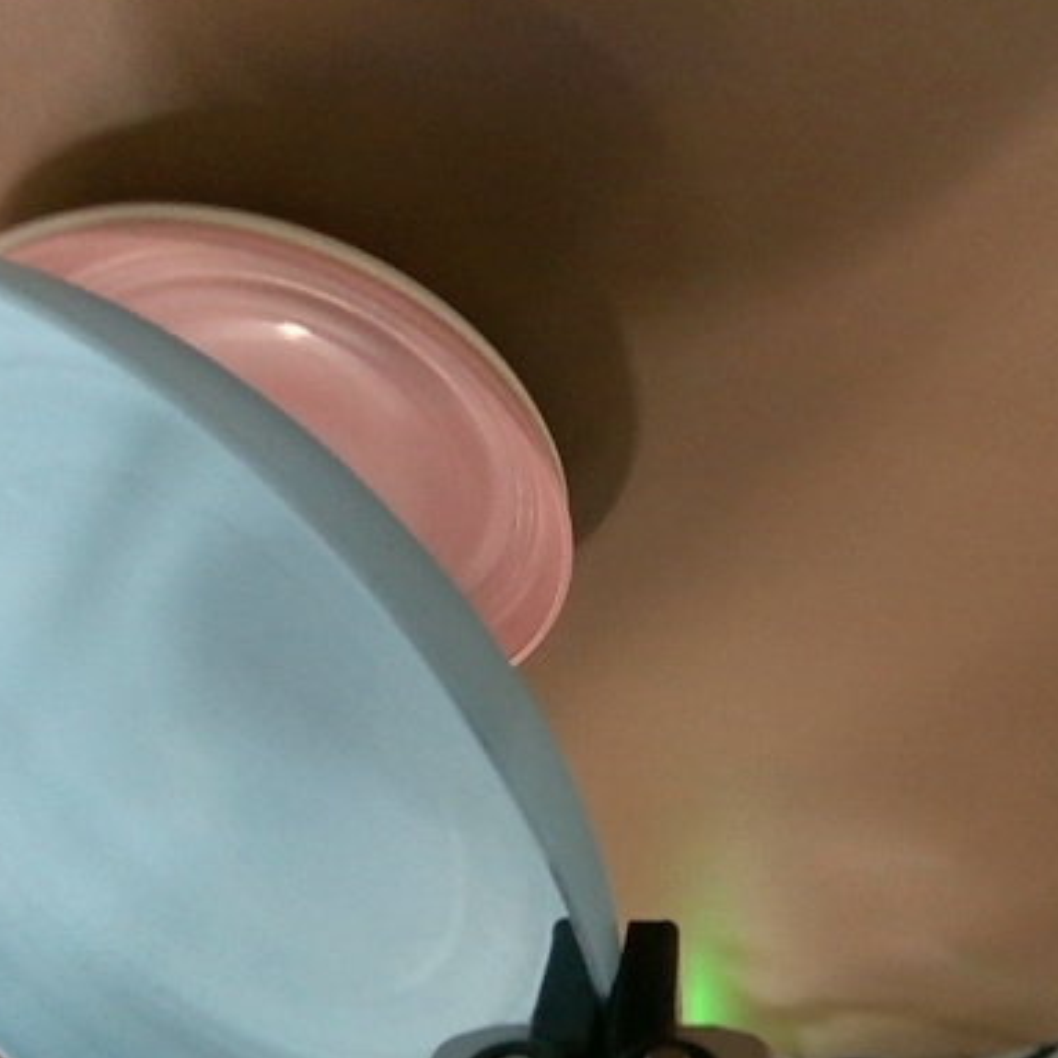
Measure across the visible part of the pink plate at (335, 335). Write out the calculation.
True size ≈ 15.0 cm
Opposite edges: (124, 204), (571, 556)
Size in pixels = √((571 − 124)² + (556 − 204)²) = 569 px
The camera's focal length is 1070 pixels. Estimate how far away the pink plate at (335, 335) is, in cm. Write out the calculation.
Distance from the camera = focal length × true size / size in pixels = 1070 × 15.0 / 569 = 28.2 cm
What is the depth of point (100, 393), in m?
0.140
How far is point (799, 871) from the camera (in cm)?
56.9
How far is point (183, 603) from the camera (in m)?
0.172
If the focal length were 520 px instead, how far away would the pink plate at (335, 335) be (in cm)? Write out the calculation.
Distance from the camera = focal length × true size / size in pixels = 520 × 15.0 / 569 = 13.7 cm
